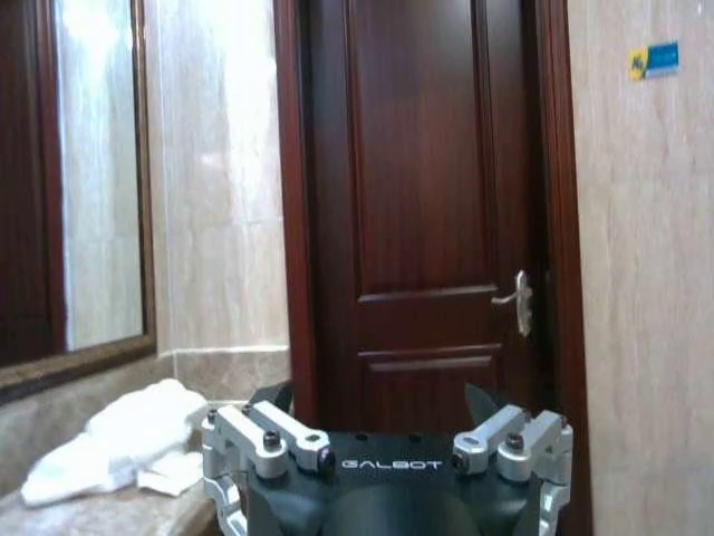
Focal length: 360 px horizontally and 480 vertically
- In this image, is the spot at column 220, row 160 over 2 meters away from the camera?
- no
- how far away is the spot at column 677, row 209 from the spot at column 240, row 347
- 1.277 meters
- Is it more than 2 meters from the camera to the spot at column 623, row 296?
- no
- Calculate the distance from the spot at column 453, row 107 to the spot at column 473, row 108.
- 0.061 meters
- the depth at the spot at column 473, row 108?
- 1.122 meters
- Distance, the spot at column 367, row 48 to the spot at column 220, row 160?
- 0.542 meters
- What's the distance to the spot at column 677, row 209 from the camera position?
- 0.979 meters
